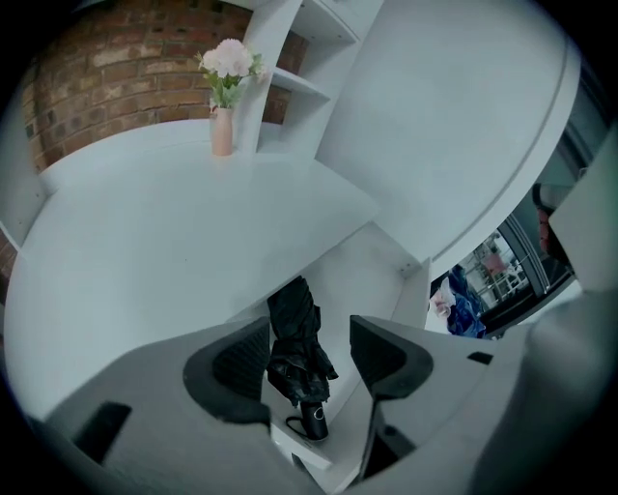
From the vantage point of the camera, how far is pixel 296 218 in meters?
0.266

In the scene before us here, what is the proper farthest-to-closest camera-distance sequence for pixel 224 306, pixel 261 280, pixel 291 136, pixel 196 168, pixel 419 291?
1. pixel 291 136
2. pixel 419 291
3. pixel 196 168
4. pixel 261 280
5. pixel 224 306

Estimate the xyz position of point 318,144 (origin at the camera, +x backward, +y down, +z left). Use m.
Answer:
(-0.527, -0.420, -0.037)

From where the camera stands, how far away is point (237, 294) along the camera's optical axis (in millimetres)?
144

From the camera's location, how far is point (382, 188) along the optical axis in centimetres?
73.3

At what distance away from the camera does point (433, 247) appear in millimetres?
668

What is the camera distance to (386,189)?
2.371 ft

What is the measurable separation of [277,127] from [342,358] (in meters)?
0.872

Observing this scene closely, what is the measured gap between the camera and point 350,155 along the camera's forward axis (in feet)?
2.502

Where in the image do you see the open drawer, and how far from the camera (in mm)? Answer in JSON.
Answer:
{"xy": [359, 263], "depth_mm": 432}

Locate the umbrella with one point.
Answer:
(293, 338)

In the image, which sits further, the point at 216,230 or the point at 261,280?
the point at 216,230

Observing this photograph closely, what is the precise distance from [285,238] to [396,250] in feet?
1.366

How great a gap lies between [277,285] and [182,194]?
23.7cm

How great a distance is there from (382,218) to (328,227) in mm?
672

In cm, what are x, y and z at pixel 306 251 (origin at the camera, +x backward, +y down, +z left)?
(-21.9, 0.8, 0.4)

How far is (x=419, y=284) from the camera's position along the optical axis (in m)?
0.347

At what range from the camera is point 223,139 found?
1.021 feet

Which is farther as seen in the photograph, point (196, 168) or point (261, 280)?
point (196, 168)
